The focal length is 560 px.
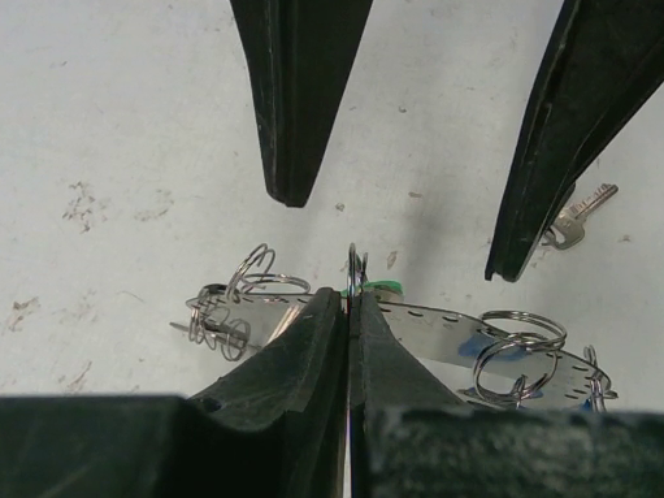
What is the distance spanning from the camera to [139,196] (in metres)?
0.348

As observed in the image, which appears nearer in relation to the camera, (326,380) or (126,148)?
(326,380)

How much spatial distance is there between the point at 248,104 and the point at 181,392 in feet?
0.605

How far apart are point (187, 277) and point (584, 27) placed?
260 mm

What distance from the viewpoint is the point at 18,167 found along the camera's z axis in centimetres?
37.3

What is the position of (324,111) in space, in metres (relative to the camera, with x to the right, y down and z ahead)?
(-0.002, -0.038, 0.156)

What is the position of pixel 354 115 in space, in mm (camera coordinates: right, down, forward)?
(14, -84, 352)

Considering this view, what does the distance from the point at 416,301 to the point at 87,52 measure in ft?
0.991

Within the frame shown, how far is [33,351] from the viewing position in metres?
0.313

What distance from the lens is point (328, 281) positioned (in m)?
0.305

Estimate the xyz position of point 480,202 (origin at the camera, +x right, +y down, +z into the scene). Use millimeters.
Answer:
(84, -26, 312)

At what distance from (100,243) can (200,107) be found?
108mm

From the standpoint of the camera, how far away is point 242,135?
0.358m

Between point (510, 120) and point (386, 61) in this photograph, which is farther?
point (386, 61)

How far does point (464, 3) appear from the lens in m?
0.380

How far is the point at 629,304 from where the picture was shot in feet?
0.900

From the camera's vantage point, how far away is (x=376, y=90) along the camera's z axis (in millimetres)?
358

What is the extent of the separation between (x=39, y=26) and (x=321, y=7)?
38.2cm

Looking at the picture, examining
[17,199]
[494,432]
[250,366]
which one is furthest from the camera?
[17,199]

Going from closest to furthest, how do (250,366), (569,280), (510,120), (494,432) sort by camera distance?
1. (494,432)
2. (250,366)
3. (569,280)
4. (510,120)

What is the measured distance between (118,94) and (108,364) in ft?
0.620

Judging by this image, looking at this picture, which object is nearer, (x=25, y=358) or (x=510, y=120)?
(x=25, y=358)

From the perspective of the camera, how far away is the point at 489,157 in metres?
0.324
